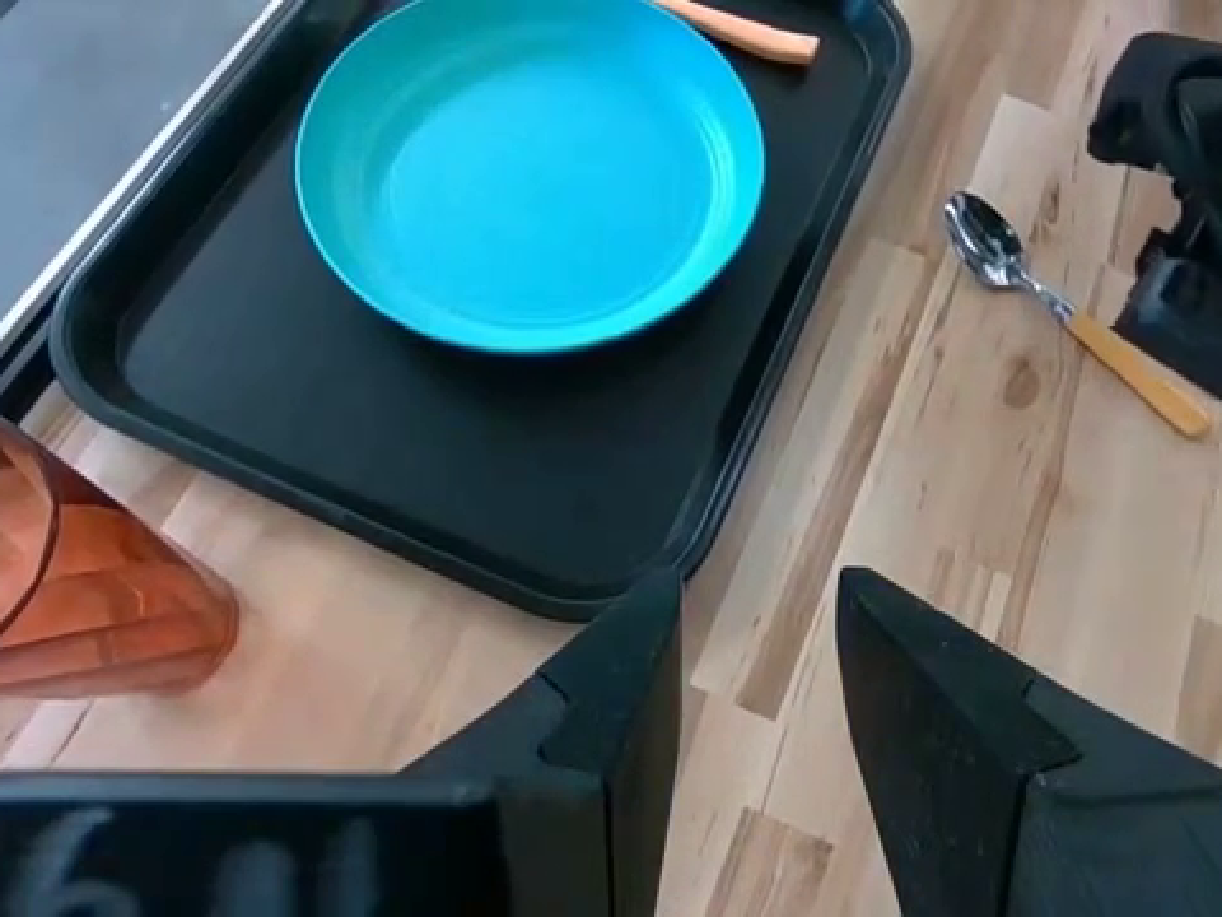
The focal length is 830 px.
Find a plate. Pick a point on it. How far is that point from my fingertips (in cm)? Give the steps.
Where the fingertips would meet: pixel (772, 610), depth ≈ 11.0 cm
Plate: pixel (528, 156), depth ≈ 48.5 cm
Forward = object depth − fingertip depth = 48.5 − 11.0 = 37.5 cm
Right of the fingertips ≈ -10.9 cm
Down from the fingertips ≈ -20.2 cm
Straight-line distance = √(forward² + right² + down²) = √(37.5² + (-10.9)² + (-20.2)²) = 44.0 cm
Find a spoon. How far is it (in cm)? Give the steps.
Pixel: (986, 243)
Edge pixels: (945, 206), (1189, 437)
Size in pixels = √((1189 − 945)² + (437 − 206)²) = 336 px
Real size ≈ 19.1 cm
Distance from the camera = focal length × real size ÷ size in pixels = 830 × 19.1 ÷ 336 = 47.2 cm
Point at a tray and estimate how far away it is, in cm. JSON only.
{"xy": [540, 472], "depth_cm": 42.4}
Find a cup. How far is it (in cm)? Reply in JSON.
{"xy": [42, 602], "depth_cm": 24.2}
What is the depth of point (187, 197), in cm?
45.4
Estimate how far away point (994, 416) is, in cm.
45.6
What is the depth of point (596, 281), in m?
0.46
